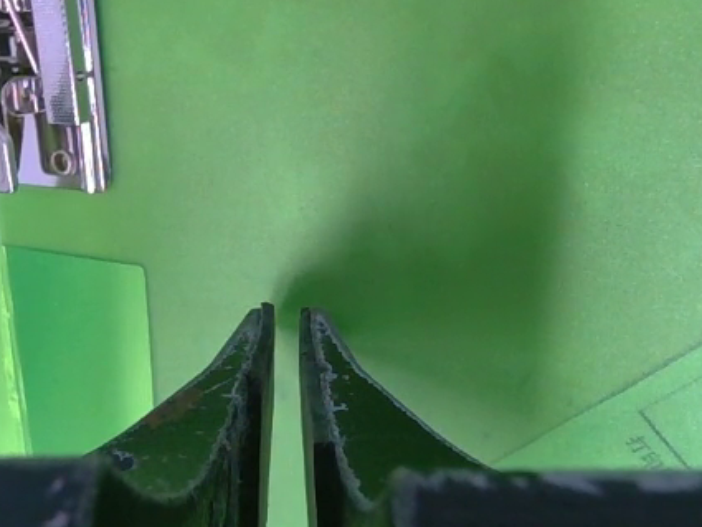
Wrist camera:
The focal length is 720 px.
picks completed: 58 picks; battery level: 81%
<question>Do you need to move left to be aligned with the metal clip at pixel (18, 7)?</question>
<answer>Yes.</answer>
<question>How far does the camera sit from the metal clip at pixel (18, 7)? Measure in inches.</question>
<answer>That's 5.9in.</answer>
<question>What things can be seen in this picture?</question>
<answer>Metal clip, green flat piece, printed sheet, gripper jaws, green surface</answer>
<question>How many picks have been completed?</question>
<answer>58 picks have been completed.</answer>
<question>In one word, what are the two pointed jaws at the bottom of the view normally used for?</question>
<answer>Gripping</answer>
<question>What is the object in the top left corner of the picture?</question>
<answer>It is a shiny silver metal clip mechanism.</answer>
